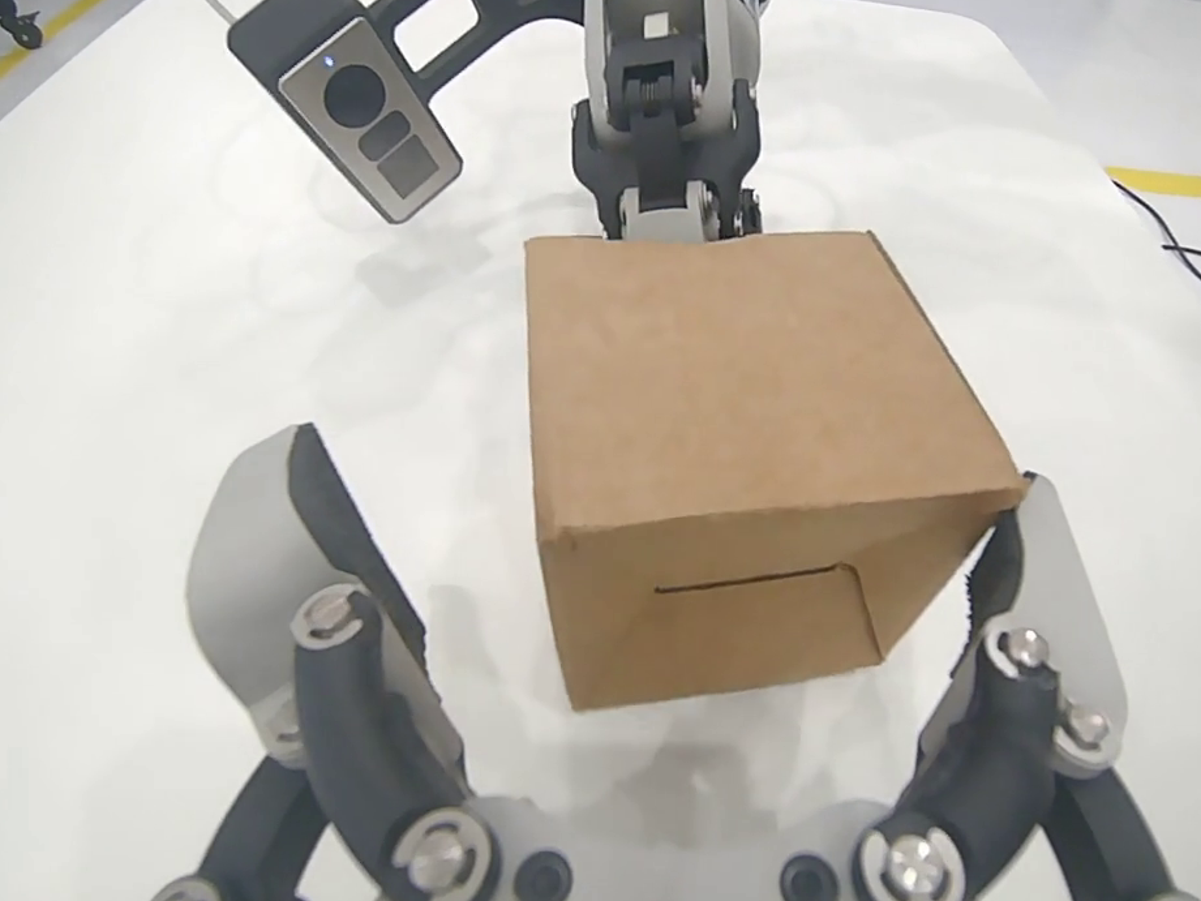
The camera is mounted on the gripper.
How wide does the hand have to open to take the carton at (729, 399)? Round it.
8 cm.
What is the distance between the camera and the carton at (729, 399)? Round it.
11 cm.
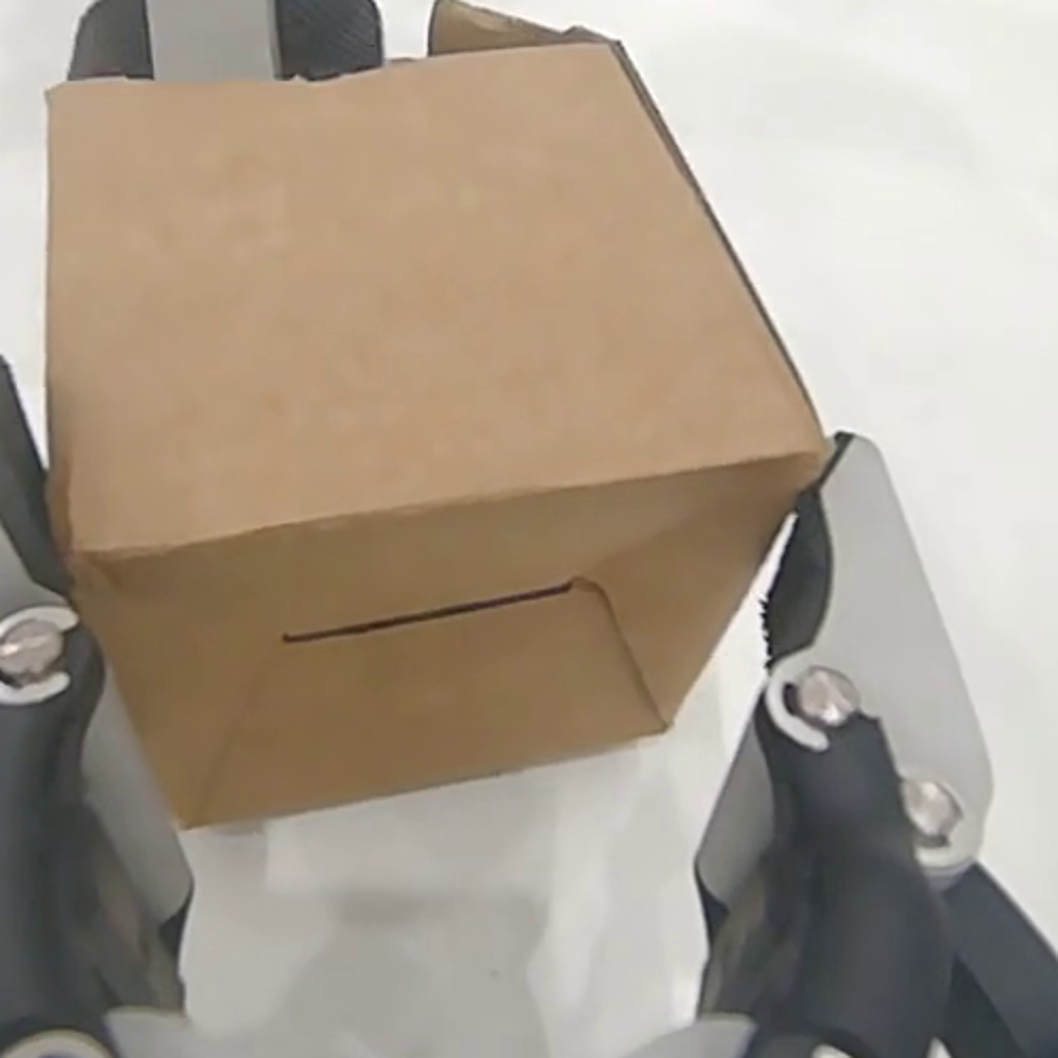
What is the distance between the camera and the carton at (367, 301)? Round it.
11 cm.
